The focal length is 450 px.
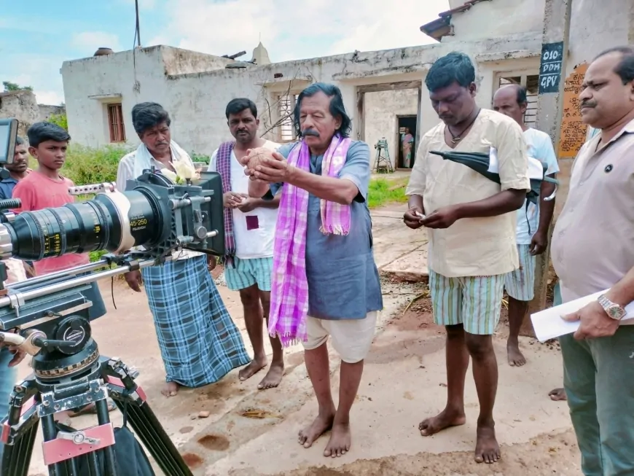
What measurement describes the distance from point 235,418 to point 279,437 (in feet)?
1.02

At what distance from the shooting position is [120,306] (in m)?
4.34

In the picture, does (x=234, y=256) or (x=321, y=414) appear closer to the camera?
(x=321, y=414)

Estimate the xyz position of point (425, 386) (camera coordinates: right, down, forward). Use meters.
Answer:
(0.66, 0.91, 2.73)

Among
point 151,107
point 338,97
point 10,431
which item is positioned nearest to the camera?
point 10,431

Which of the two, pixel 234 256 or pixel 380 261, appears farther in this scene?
pixel 380 261

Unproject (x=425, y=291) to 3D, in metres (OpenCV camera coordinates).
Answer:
(1.01, 0.50, 4.14)

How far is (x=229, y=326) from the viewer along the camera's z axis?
2.95m

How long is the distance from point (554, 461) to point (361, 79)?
879 cm

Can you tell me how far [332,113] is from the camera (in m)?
2.00

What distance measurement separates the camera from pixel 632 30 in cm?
309

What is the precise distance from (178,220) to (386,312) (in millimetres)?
2761

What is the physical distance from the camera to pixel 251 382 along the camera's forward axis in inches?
113

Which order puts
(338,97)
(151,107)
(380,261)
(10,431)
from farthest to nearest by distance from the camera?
(380,261), (151,107), (338,97), (10,431)

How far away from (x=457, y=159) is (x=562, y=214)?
0.47m

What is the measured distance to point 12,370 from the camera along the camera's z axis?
1.93 m

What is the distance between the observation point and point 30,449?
54.1 inches

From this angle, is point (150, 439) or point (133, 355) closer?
point (150, 439)

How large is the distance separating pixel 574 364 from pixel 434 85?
49.1 inches

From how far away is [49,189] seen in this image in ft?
8.60

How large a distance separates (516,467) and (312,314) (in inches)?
45.0

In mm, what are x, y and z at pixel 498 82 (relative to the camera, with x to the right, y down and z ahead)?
(3222, -2762, 7965)

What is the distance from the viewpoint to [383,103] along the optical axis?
1677 centimetres
